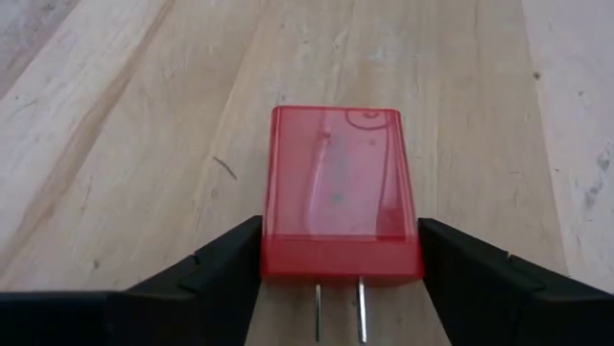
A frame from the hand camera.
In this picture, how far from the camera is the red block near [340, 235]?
approx. 8.7 centimeters

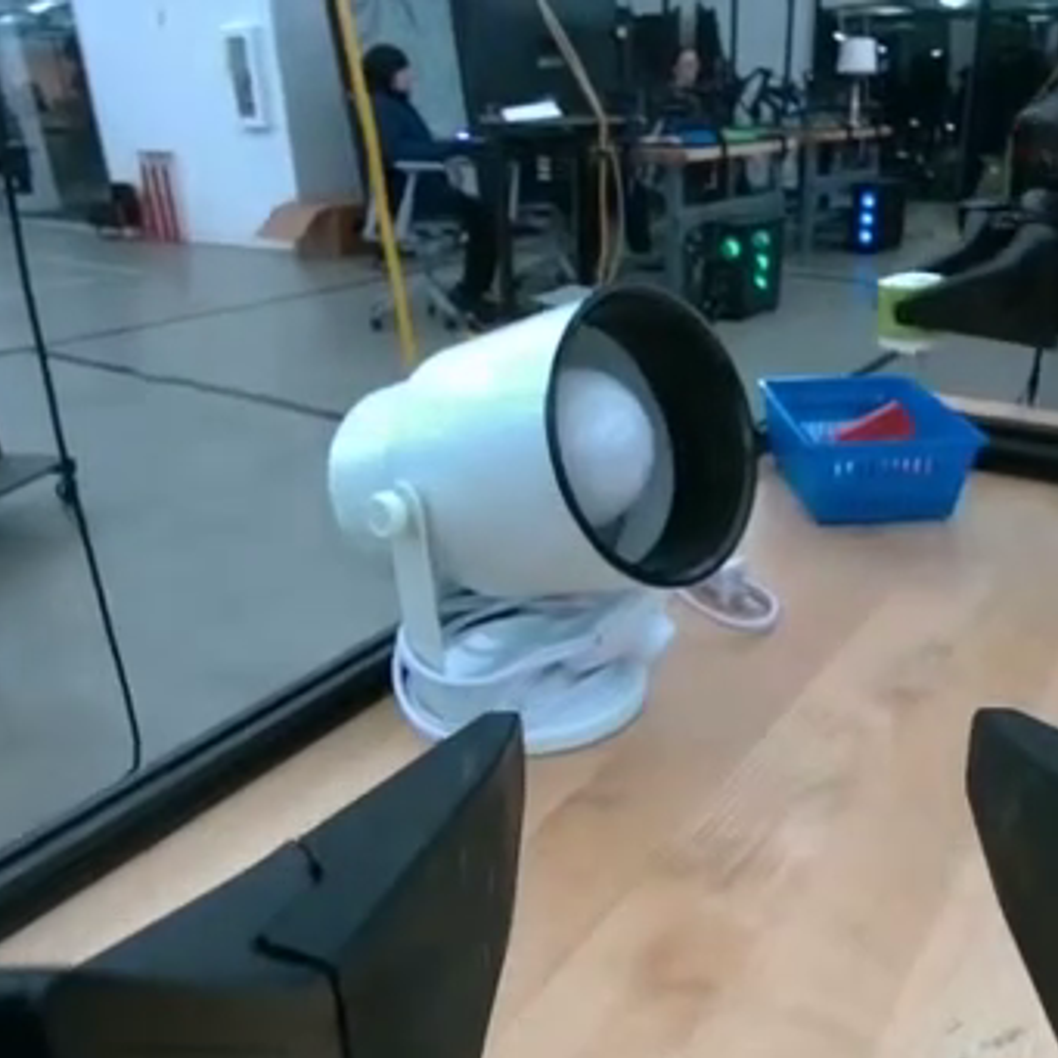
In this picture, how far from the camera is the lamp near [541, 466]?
approx. 32.1 centimeters

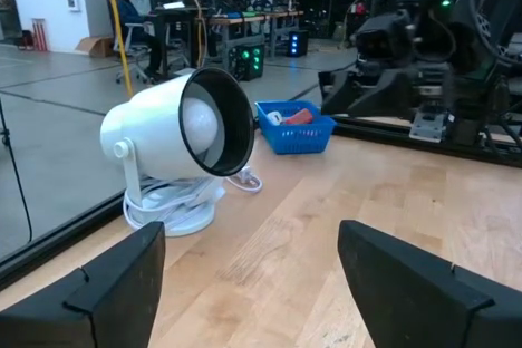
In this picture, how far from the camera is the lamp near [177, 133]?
approx. 32.0 centimeters

